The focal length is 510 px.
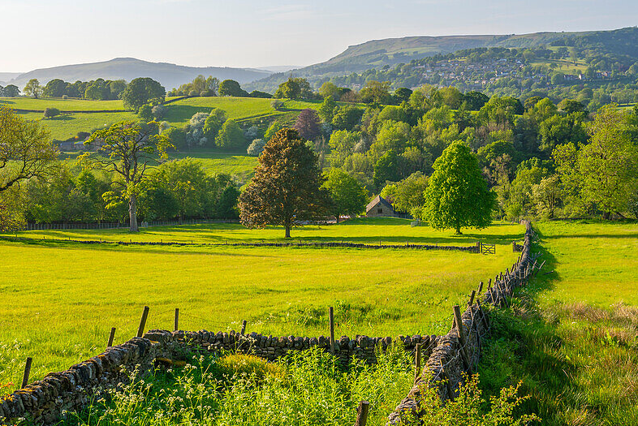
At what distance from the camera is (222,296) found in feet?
79.0

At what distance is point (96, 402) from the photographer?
9344 millimetres

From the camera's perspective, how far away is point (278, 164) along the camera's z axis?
208 feet

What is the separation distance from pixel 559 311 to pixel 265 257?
99.7 feet

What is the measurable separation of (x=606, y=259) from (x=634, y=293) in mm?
14820

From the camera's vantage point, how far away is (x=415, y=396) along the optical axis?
7570 mm

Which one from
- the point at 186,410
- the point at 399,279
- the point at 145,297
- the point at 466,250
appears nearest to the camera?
the point at 186,410

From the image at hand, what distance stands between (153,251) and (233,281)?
21.1m

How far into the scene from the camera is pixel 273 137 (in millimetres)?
65388

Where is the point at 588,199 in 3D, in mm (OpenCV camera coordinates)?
(32963, -1788, 65575)

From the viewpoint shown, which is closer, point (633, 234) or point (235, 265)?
point (235, 265)

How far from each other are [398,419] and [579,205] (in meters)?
70.3

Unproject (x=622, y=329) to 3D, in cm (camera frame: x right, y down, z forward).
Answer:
(776, 298, 1398)

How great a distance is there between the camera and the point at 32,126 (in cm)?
5610

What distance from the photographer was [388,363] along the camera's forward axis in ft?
36.2

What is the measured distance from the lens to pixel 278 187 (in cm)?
6294

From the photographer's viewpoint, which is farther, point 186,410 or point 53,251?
point 53,251

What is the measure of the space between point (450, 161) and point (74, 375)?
5481cm

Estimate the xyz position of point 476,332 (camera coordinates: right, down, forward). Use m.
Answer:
(3.64, 2.76, 12.40)

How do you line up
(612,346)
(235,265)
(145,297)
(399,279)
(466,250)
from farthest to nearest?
1. (466,250)
2. (235,265)
3. (399,279)
4. (145,297)
5. (612,346)

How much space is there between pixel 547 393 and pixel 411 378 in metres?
2.53

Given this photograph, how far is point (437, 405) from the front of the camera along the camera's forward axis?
7011mm
